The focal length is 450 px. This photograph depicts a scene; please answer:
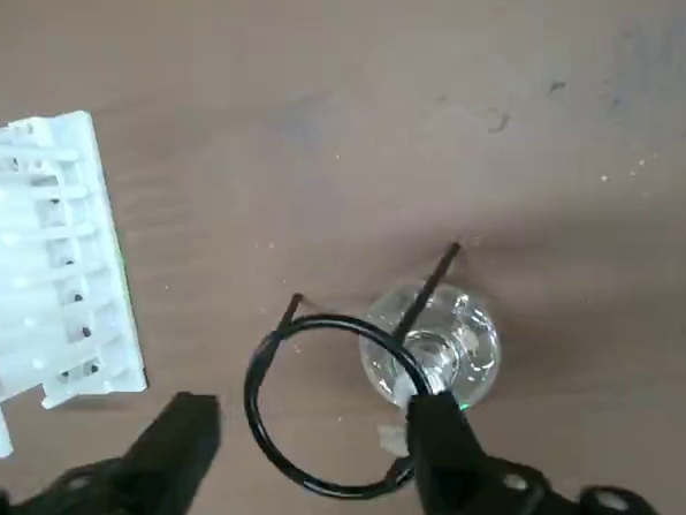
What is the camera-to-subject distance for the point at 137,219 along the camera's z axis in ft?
1.101

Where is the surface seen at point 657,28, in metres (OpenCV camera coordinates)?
(0.164, -0.119, 0.231)

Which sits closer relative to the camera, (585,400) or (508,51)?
(508,51)

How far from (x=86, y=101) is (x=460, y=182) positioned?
278 millimetres

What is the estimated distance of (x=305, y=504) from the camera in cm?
33.9

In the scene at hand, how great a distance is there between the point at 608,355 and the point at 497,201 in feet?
0.374

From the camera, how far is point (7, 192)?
321 mm

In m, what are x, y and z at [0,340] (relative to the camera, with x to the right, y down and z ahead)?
(-0.235, 0.057, 0.302)

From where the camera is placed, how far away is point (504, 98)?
256mm

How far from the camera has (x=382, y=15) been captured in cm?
26.5

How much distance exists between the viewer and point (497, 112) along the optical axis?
0.845ft

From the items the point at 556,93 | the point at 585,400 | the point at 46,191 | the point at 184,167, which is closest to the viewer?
the point at 556,93

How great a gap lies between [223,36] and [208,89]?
0.035 m

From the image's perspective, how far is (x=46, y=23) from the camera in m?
0.327

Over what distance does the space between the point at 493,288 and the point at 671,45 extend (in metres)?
0.158

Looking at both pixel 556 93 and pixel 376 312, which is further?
pixel 376 312

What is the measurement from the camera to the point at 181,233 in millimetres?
327
